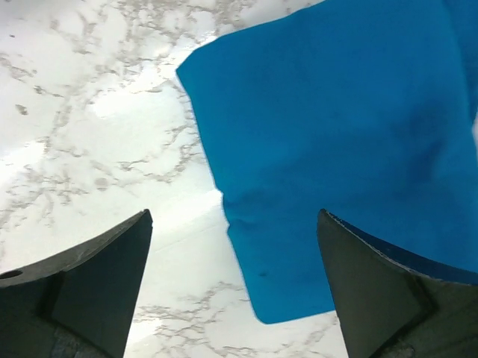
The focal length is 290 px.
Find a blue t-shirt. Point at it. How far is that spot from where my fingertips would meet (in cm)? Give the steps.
Where the fingertips would meet: pixel (233, 220), depth ≈ 14.9 cm
Blue t-shirt: pixel (336, 134), depth ≈ 20.9 cm
Forward = object depth - fingertip depth = 20.9 - 14.9 = 6.0 cm
Right of the fingertips ≈ 7.3 cm
Down from the fingertips ≈ -5.3 cm
Straight-line distance = √(forward² + right² + down²) = √(6.0² + 7.3² + (-5.3)²) = 10.8 cm
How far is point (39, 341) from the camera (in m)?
0.067
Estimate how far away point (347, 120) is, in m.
0.209
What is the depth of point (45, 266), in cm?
8.3
